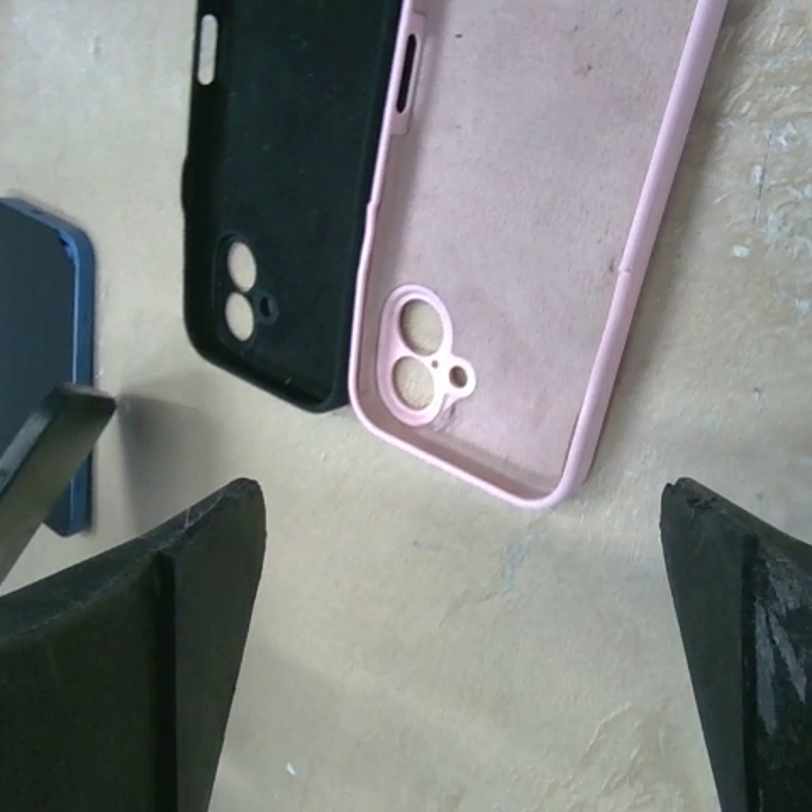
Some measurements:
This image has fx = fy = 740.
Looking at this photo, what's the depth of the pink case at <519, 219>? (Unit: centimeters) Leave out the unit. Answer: 18.7
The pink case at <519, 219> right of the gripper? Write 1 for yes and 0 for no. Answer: 1
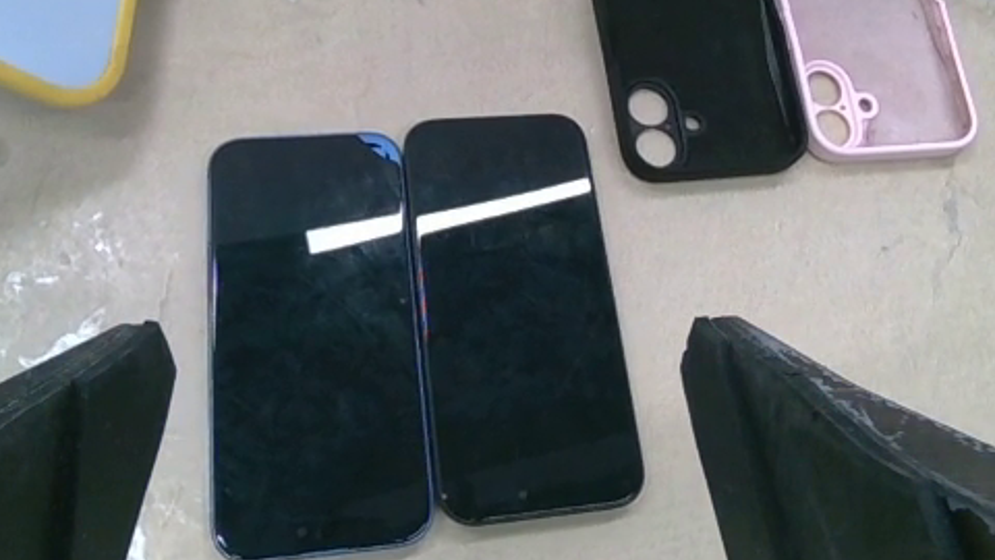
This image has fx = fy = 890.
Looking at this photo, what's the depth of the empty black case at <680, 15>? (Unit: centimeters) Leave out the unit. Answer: 37.3
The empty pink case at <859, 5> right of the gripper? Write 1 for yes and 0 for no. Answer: 1
